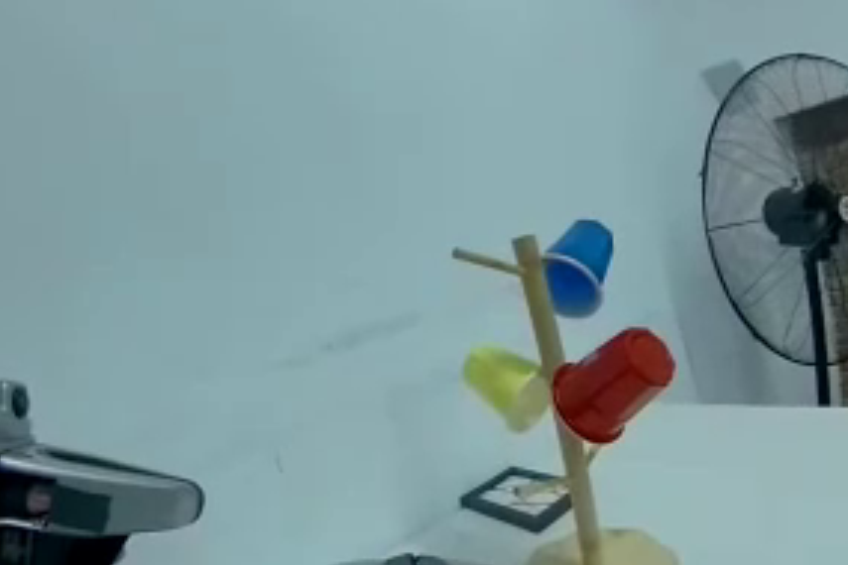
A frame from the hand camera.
Looking at the red cup seen at 605,388, how wide is it in centimeters? Format: JSON
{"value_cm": 5.5}

Looking at this photo, what's the depth of the blue cup seen at 578,260 in centimeters? Format: JSON
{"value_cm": 36.7}

Guess the length of the red cup seen at 605,388. Use centimeters. Format: JSON
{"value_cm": 9.3}

